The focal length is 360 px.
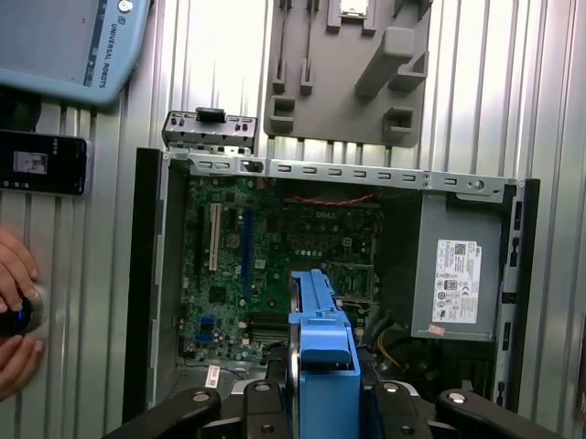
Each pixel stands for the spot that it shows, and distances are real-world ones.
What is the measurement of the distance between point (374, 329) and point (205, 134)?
322mm

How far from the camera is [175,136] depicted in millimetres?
353

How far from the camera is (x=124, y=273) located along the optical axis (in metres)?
0.485

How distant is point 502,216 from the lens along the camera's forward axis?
1.097 ft

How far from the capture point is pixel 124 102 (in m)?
0.480

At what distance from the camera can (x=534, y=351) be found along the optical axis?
0.505 meters

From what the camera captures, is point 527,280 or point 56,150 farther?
point 56,150

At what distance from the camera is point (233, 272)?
47.1cm

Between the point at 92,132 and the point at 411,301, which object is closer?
the point at 411,301

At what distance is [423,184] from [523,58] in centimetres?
32.8

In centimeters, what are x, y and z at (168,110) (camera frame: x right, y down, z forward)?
(-16.7, -15.2, 48.2)

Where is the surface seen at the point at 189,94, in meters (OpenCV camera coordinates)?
(-0.139, -0.173, 0.482)

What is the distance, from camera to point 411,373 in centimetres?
48.5

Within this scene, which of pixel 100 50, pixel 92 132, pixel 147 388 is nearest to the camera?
pixel 147 388

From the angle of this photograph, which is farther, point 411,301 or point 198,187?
point 198,187

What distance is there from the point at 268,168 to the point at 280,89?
0.197 metres

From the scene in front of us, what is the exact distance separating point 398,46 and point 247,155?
17.8 centimetres

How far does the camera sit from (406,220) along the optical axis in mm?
375

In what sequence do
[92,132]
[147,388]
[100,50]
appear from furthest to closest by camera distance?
[92,132] > [100,50] > [147,388]

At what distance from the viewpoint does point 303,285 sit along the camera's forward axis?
0.231 meters

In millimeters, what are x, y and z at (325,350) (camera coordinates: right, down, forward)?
(11, 44, 125)

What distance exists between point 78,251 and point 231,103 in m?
0.285

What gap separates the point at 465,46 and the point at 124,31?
44.7 cm
